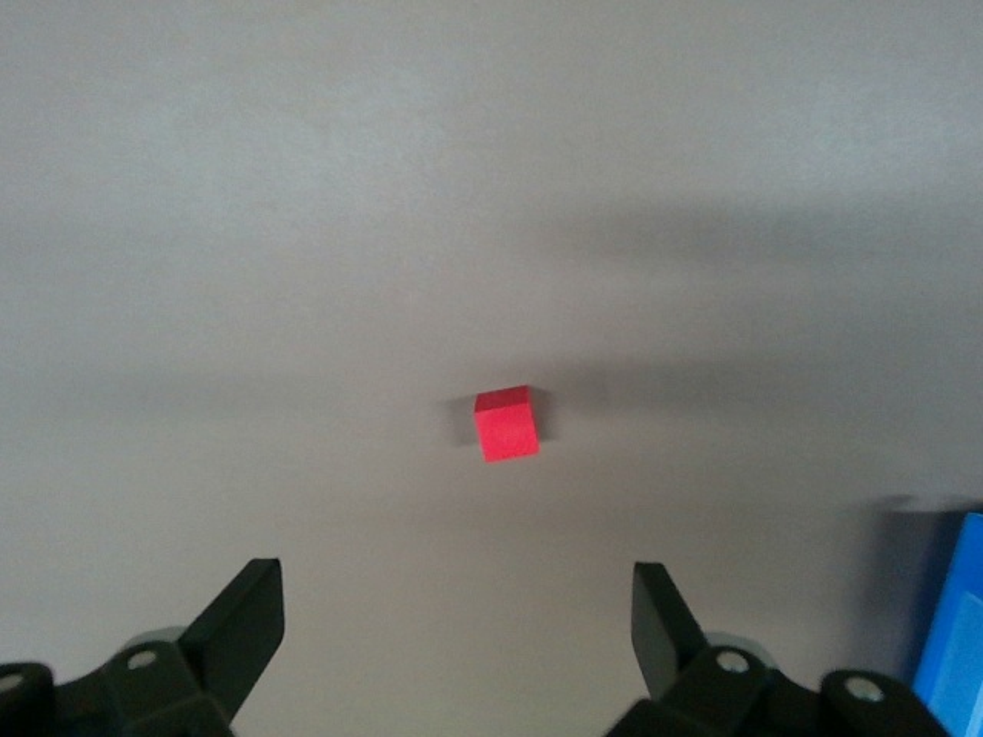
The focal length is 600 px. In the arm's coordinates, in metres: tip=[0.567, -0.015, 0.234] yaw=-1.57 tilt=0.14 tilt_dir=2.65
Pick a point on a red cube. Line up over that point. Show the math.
Red cube: at (504, 424)
Where the gripper would land: (501, 410)
Gap right in the picture ≈ 0.002 m
Gap up in the picture ≈ -0.009 m
Picture right, in the arm's axes = (cos(yaw), sin(yaw)) = (cos(-1.57), sin(-1.57)) = (0.001, -1.000)
Picture up, in the arm's axes = (-sin(yaw), cos(yaw)) = (1.000, 0.001)
Move = gap right * picture right + gap up * picture up = 0.002 * (0.001, -1.000) + (-0.009) * (1.000, 0.001) = (-0.009, -0.002) m
Goal = tip + move = (0.567, -0.015) + (-0.009, -0.002) = (0.558, -0.017) m
Distance to move = sqrt((-0.009)^2 + (-0.002)^2) = 0.009 m
Lined up already (within 0.02 m)? 0.009 < 0.02, so yes
